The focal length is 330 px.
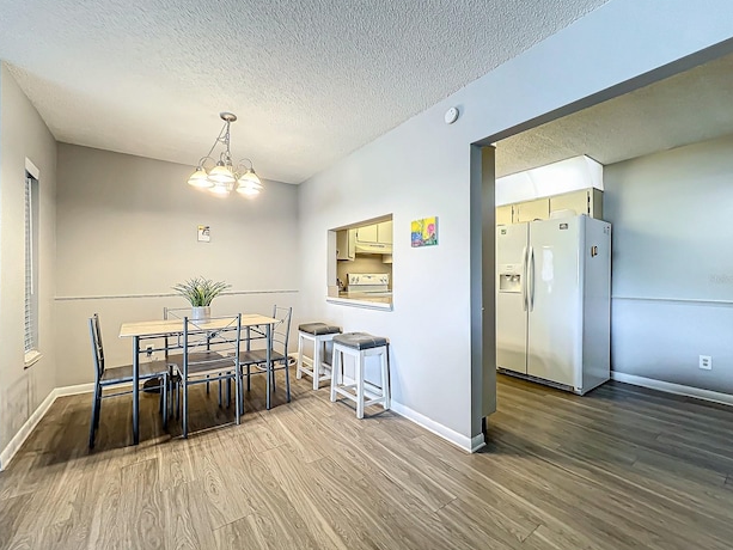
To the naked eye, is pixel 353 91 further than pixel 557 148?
No

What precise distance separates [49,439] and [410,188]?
10.7ft

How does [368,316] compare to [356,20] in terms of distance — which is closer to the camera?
[356,20]

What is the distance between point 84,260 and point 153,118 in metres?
1.71

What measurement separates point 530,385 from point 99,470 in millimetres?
3686

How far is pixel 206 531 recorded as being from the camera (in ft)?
5.01

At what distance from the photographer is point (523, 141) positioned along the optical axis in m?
3.11

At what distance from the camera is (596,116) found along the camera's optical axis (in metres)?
2.65

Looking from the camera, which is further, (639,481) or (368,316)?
(368,316)

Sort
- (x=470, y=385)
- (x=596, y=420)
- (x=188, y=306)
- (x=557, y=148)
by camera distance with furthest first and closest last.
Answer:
1. (x=188, y=306)
2. (x=557, y=148)
3. (x=596, y=420)
4. (x=470, y=385)

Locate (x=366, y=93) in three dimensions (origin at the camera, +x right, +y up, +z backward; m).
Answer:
(0.00, 1.29, -2.40)

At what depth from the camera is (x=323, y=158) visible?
146 inches

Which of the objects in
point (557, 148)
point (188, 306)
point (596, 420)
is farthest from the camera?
point (188, 306)

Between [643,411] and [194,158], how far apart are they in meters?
5.02

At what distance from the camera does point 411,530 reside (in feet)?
5.00

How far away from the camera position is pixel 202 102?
2517mm

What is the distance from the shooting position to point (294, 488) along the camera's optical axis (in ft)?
6.04

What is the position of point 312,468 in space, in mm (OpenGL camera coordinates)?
(-327, -1184, -2037)

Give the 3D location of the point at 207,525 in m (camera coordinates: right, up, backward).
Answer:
(-0.74, -1.17, -1.56)

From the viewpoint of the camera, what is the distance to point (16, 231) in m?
2.30

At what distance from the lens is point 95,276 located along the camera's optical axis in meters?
3.49

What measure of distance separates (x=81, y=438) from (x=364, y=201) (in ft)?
9.68

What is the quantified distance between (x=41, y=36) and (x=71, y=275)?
7.61ft
